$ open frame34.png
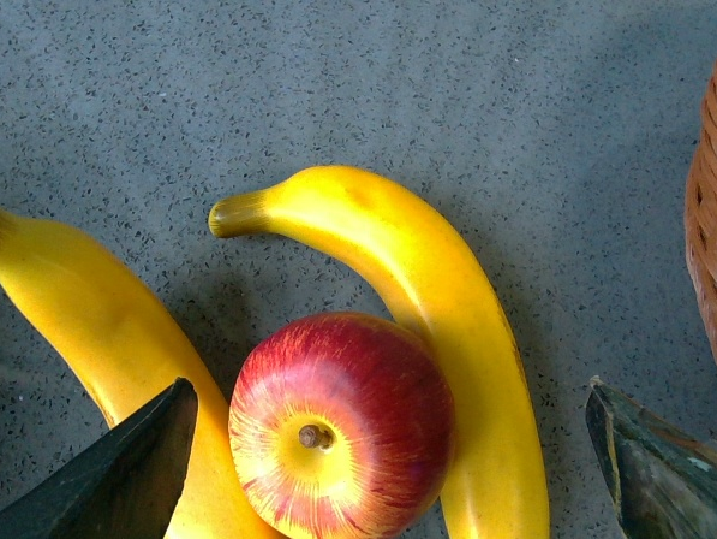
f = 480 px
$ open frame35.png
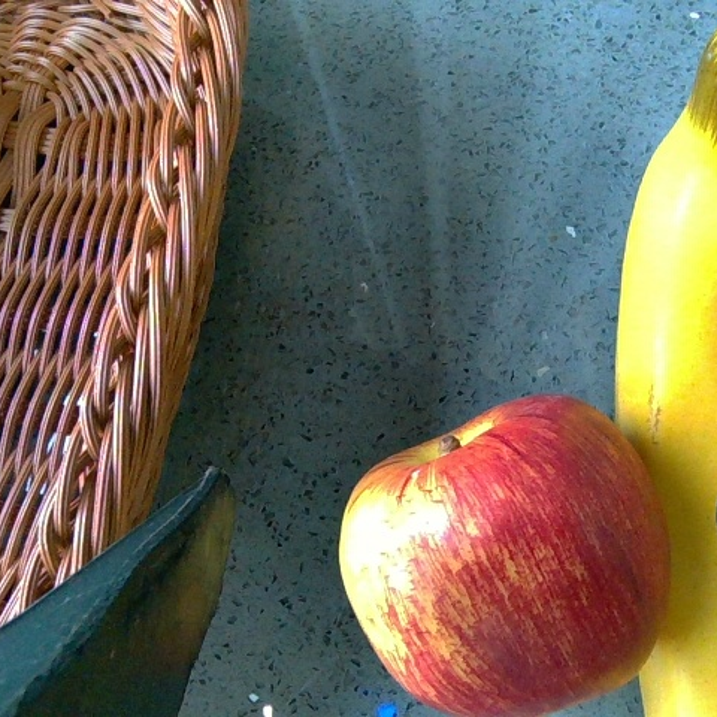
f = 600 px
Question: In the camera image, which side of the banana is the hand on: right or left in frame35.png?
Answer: left

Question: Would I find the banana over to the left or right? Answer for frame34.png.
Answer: left

